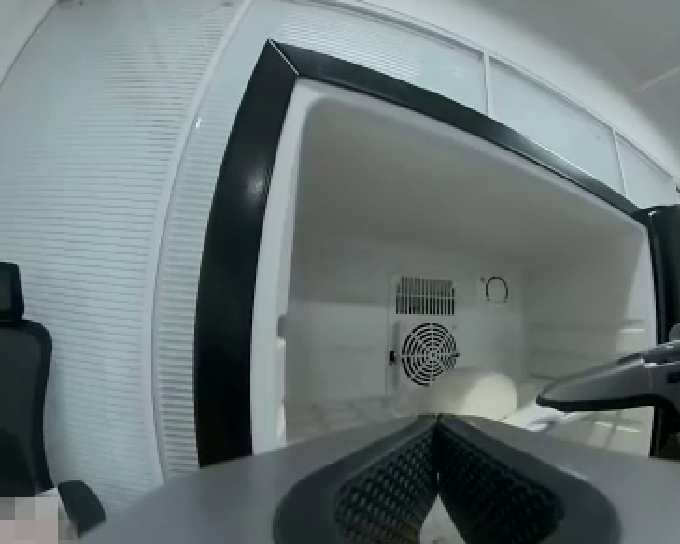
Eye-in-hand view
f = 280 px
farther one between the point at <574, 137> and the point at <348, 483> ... the point at <574, 137>
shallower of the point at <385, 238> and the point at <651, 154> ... the point at <385, 238>
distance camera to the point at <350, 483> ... 6 cm
